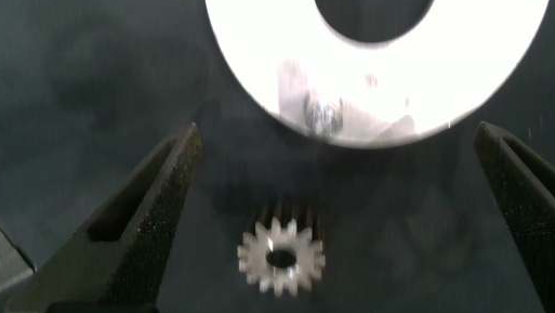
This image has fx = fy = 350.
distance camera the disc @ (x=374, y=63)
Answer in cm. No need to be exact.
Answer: about 15 cm
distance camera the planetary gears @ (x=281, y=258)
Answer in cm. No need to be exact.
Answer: about 17 cm
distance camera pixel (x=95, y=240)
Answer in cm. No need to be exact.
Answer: about 8 cm
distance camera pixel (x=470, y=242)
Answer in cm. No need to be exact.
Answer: about 18 cm
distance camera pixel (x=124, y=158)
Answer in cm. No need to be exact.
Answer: about 18 cm
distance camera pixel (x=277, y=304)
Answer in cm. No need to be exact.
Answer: about 21 cm
